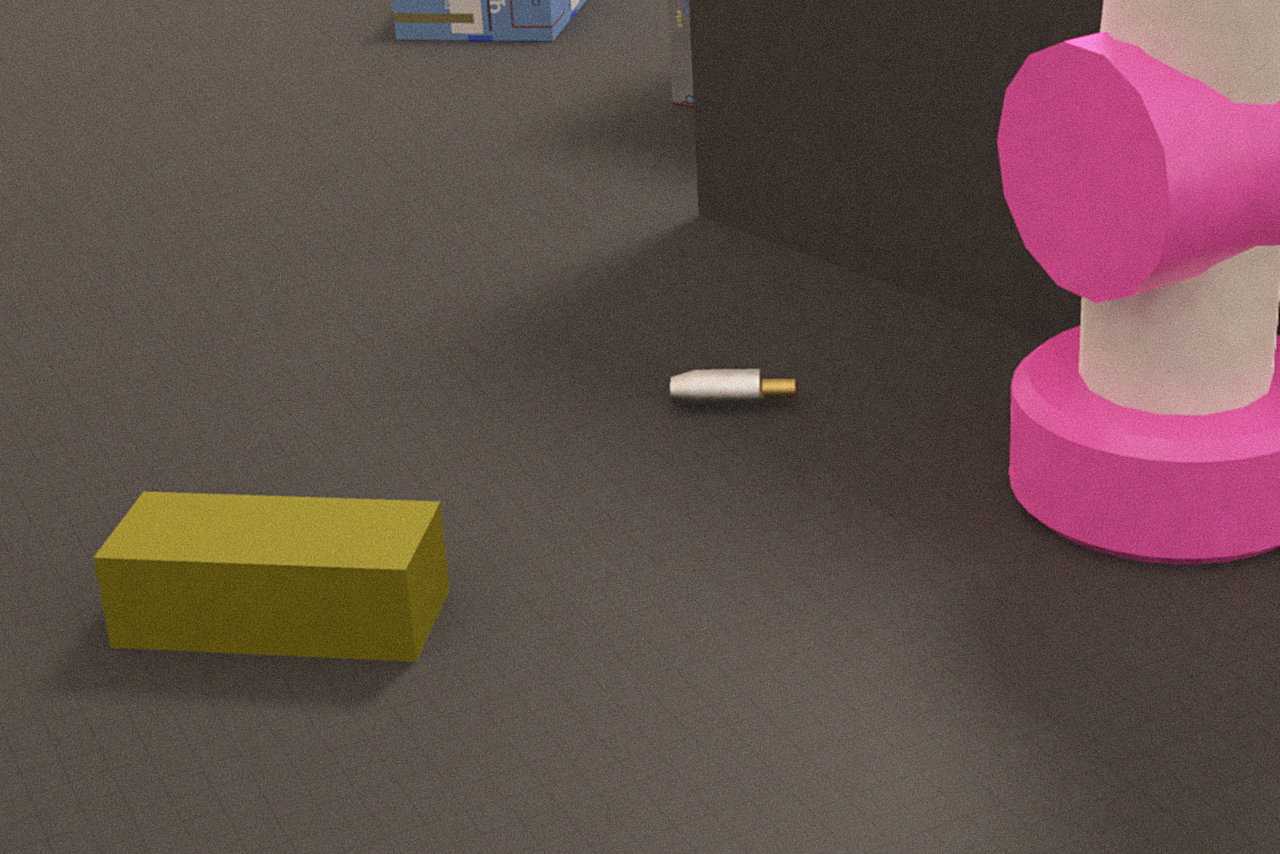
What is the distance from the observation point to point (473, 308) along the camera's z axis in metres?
0.717

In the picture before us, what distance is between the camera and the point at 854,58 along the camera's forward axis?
2.277ft

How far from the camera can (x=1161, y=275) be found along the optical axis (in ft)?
1.694

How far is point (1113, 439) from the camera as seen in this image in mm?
539

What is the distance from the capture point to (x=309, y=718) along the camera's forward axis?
509mm

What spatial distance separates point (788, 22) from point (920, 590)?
0.788 feet

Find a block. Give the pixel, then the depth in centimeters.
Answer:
(275, 575), 52.4 centimeters

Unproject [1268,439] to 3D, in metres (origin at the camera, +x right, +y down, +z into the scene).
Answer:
(0.153, 0.003, 0.535)

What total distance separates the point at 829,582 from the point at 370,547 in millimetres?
115

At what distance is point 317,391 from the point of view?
2.189 ft

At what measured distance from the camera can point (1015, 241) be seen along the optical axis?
26.25 inches

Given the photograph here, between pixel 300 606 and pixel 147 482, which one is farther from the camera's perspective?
pixel 147 482

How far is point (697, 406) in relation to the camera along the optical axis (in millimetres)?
638

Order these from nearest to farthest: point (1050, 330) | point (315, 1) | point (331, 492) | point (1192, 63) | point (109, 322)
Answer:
point (1192, 63), point (331, 492), point (1050, 330), point (109, 322), point (315, 1)

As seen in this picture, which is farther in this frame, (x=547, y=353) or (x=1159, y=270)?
(x=547, y=353)

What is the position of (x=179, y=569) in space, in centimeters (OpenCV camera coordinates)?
(-11.0, 3.4, 52.7)

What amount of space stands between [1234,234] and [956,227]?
0.174 meters

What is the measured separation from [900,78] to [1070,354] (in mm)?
138
